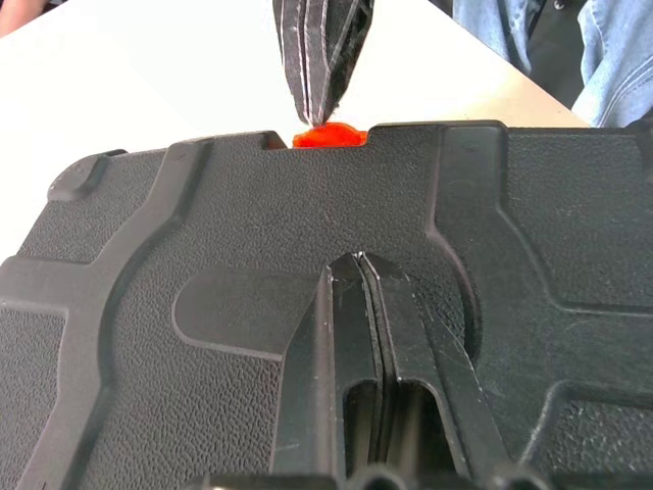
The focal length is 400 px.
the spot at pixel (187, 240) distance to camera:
0.131 m
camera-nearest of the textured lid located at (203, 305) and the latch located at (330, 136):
the textured lid
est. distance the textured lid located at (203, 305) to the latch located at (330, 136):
0.068 m
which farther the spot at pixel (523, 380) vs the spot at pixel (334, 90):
the spot at pixel (334, 90)
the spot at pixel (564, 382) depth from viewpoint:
0.080 m
